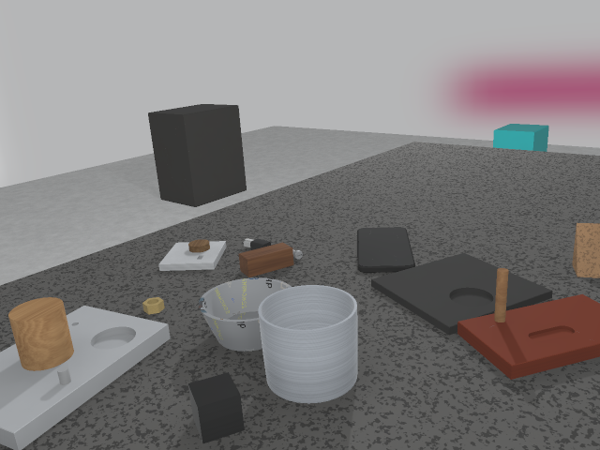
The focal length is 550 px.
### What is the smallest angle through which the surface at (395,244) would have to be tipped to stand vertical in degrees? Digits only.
90

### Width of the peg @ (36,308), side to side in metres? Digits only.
0.04

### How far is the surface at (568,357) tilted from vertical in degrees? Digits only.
0

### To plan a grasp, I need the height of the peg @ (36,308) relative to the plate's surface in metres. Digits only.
0.05

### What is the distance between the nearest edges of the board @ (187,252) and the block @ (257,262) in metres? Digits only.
0.04

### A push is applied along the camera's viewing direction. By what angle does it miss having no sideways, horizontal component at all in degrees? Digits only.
71

